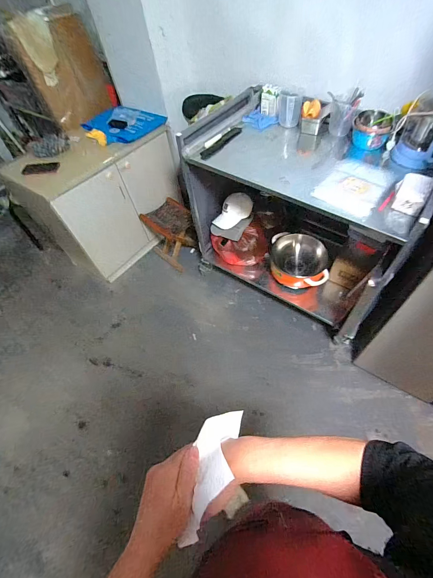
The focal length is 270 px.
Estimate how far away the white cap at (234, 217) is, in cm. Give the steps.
Edges: (247, 194), (222, 237)
Real size ~ 29.7 cm
Apparent size = sqrt((247 - 222)**2 + (237 - 194)**2) = 50 px
Depth = focal length * real size / apparent size = 270 * 29.7 / 50 = 160.4 cm
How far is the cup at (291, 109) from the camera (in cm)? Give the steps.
Edges: (291, 92), (287, 128)
Real size ~ 17.4 cm
Apparent size = sqrt((291 - 287)**2 + (128 - 92)**2) = 36 px
Depth = focal length * real size / apparent size = 270 * 17.4 / 36 = 130.5 cm
